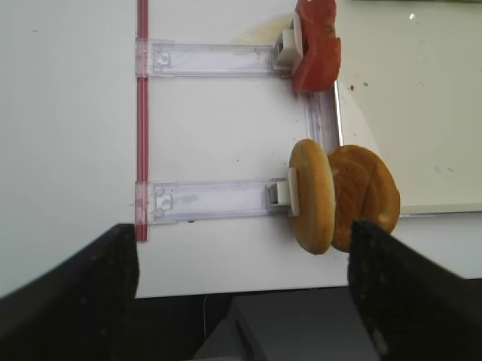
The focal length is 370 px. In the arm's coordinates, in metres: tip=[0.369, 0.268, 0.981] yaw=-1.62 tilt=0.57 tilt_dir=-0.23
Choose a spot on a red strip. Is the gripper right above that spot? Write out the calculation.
Red strip: at (144, 167)
Spot straight below the gripper: (213, 238)
Error right in the image ≈ -0.064 m
Error up in the image ≈ 0.064 m
Image right, in the arm's axes = (cos(yaw), sin(yaw)) = (cos(-1.62), sin(-1.62)) = (-0.049, -0.999)
Image up, in the arm's axes = (-sin(yaw), cos(yaw)) = (0.999, -0.049)
Move = error right × image right + error up × image up = -0.064 × (-0.049, -0.999) + 0.064 × (0.999, -0.049) = (0.067, 0.061) m
Goal = tip + move = (0.369, 0.268) + (0.067, 0.061) = (0.436, 0.329) m
Distance to move = √(0.067² + 0.061²) = 0.091 m
Lined up (within 0.02 m)? 0.091 ≥ 0.02, so no
